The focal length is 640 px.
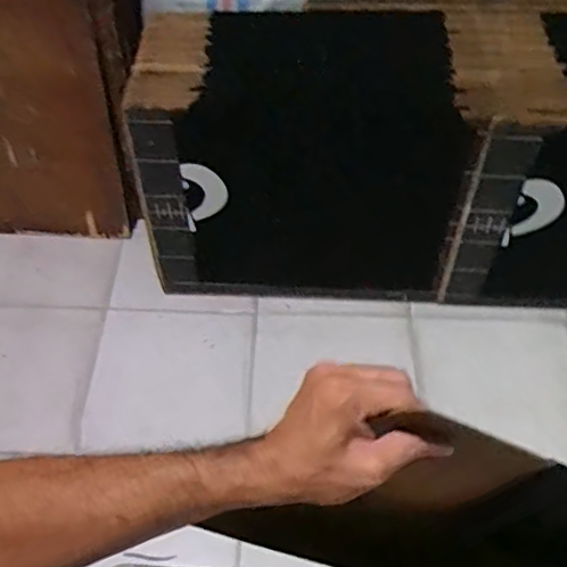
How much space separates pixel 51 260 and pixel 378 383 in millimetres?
1568

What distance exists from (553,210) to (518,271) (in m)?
0.224

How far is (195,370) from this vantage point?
1.732 metres

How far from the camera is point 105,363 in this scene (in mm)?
1705

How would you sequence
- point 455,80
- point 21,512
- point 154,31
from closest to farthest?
point 21,512
point 455,80
point 154,31

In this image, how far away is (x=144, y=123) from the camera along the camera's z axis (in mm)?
1350

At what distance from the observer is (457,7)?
1.437 meters

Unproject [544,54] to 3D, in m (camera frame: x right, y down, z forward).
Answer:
(0.525, -0.462, 1.294)

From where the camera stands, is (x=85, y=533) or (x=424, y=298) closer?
(x=85, y=533)

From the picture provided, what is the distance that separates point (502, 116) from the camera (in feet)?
4.066

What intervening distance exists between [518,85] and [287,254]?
0.678 meters

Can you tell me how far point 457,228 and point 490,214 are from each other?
79 mm

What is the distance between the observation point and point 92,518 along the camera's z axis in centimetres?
39.9

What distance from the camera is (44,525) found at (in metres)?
0.395

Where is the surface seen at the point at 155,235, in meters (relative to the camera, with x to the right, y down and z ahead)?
(-0.320, -0.121, 1.580)

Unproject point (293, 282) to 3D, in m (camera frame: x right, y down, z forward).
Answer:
(0.025, -0.001, 1.697)

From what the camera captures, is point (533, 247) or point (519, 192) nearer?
point (519, 192)

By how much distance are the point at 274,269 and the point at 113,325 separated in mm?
460

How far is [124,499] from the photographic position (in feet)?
1.320

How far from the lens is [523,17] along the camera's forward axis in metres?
1.343

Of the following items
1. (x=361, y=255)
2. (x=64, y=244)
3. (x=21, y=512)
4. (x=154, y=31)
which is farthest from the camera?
(x=64, y=244)

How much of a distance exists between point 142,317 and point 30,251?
0.408 metres
